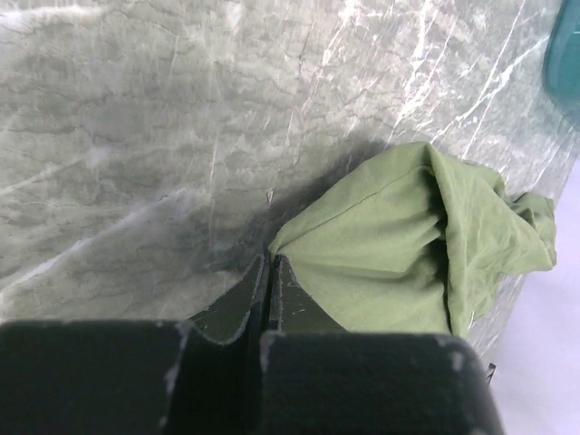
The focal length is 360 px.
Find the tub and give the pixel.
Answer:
(566, 45)

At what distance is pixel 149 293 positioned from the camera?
0.510ft

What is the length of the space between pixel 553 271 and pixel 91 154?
706mm

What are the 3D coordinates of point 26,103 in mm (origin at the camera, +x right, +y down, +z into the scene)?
(-80, -36, 107)

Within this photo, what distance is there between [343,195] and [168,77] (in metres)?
0.099

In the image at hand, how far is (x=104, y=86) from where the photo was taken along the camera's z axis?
119 mm

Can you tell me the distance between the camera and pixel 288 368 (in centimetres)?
3.2

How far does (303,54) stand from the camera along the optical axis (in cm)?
16.5

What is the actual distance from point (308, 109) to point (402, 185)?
2.88 inches

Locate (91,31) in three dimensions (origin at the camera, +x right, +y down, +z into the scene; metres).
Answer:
(-0.063, -0.060, 0.111)

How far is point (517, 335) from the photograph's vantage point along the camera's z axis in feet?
2.084

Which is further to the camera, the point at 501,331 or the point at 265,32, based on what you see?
the point at 501,331

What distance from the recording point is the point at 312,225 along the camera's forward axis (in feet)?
0.579

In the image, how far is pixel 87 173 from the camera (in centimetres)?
12.4

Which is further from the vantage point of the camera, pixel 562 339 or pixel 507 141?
pixel 562 339

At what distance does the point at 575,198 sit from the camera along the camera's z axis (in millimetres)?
575

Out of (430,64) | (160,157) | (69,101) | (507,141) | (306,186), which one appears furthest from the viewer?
(507,141)

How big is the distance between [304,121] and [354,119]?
1.49 inches
